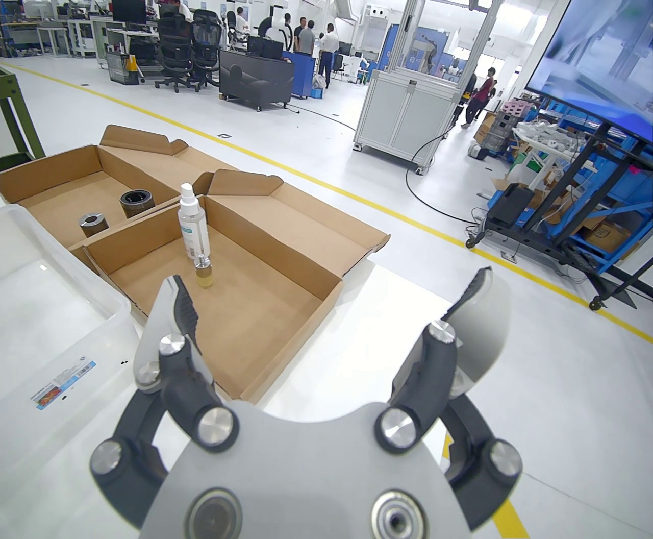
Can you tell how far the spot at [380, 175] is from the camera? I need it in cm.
239.7 centimetres.
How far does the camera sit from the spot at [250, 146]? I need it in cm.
235.7 centimetres.
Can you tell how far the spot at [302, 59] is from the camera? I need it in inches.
143.3 inches.
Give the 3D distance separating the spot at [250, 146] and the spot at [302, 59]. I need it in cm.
239.7 centimetres.
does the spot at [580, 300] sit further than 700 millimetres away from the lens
Yep.
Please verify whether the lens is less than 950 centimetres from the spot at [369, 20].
Yep.
